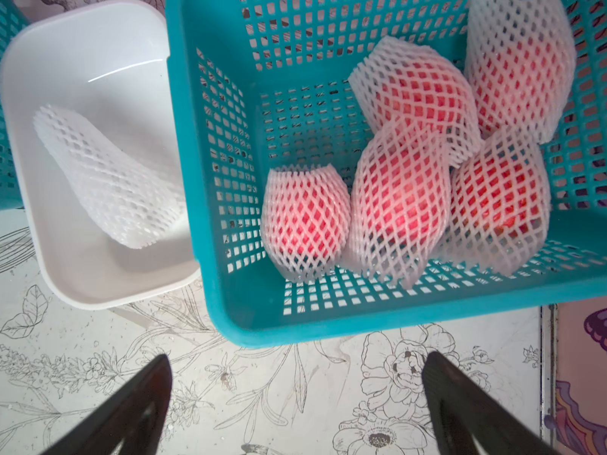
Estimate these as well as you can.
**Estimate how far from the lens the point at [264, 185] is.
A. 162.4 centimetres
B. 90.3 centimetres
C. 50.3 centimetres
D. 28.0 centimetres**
D. 28.0 centimetres

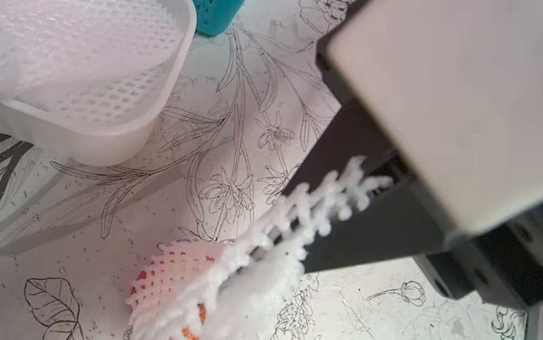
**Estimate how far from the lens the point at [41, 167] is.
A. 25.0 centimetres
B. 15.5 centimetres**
A. 25.0 centimetres

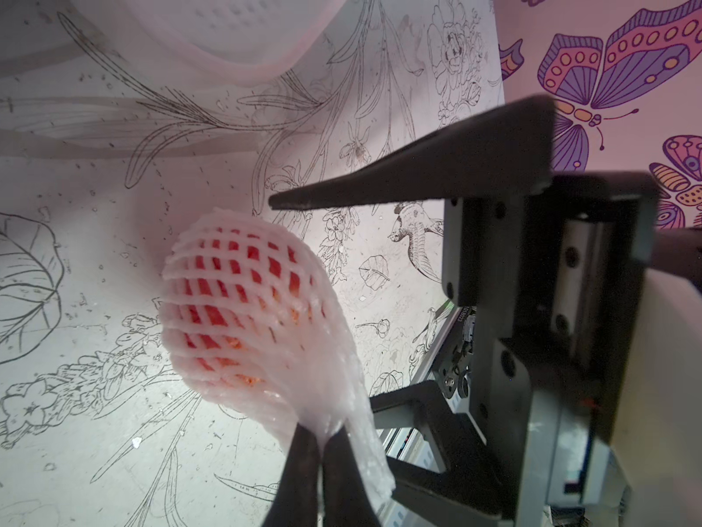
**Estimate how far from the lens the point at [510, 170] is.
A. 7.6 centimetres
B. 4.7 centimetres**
A. 7.6 centimetres

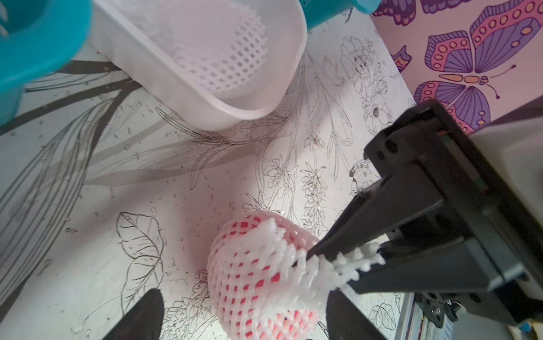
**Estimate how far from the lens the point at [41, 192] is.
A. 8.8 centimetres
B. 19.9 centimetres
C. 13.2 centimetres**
C. 13.2 centimetres

